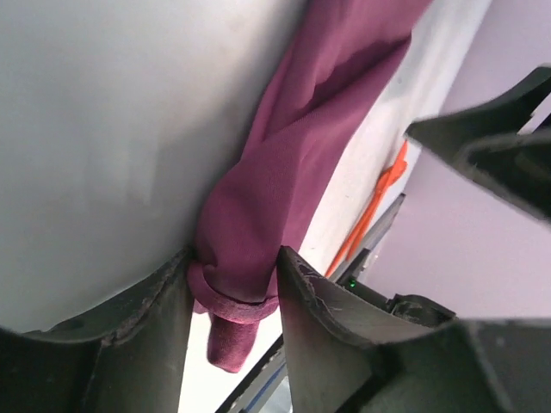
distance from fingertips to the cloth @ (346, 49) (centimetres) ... 9.9
